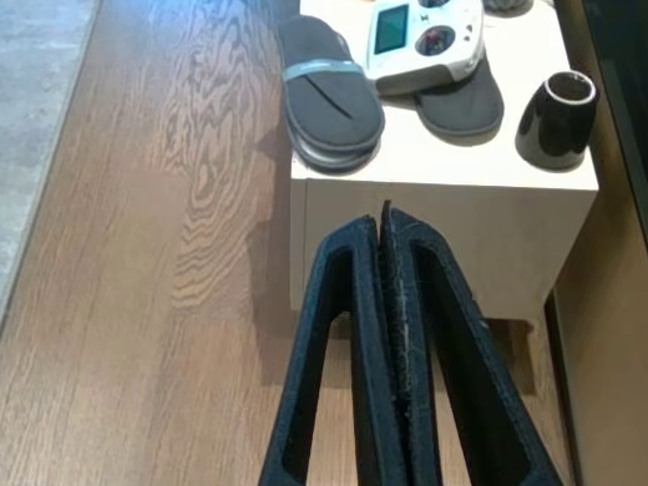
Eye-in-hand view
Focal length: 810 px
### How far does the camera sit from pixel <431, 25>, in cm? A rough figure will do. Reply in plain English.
From the viewpoint of this photo, pixel <431, 25> is 104 centimeters away.

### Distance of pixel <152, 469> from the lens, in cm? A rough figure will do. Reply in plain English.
Pixel <152, 469> has a depth from the camera of 115 centimeters.

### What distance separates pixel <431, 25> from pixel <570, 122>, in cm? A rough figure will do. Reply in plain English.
A string stretched from pixel <431, 25> to pixel <570, 122> would measure 22 centimeters.

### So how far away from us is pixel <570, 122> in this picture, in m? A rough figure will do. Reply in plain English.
From the lens, pixel <570, 122> is about 0.97 meters away.

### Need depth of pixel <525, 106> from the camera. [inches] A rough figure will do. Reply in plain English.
Pixel <525, 106> sits 42 inches from the camera.

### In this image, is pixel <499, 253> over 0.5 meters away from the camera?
Yep

